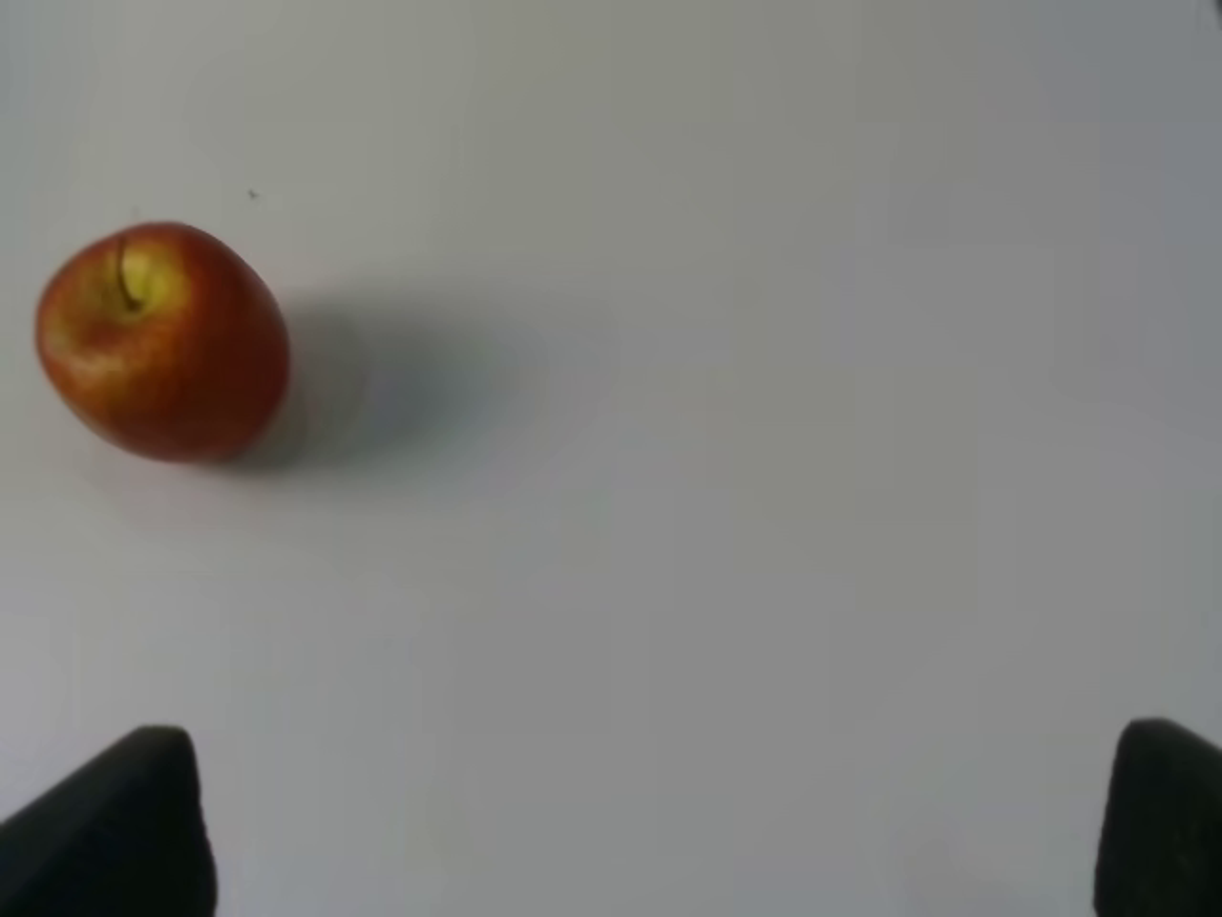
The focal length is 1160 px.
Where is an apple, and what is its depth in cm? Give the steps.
Pixel: (163, 342)
Endpoints: (87, 426), (247, 266)
Span in pixels = sqrt((247 - 87)**2 + (426 - 266)**2) = 226 px
True span ~ 7.5 cm
Distance from the camera = focal length * true span / span in pixels = 1160 * 7.5 / 226 = 38.5 cm
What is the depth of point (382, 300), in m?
0.47
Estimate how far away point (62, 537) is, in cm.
43.4
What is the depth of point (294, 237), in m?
0.48
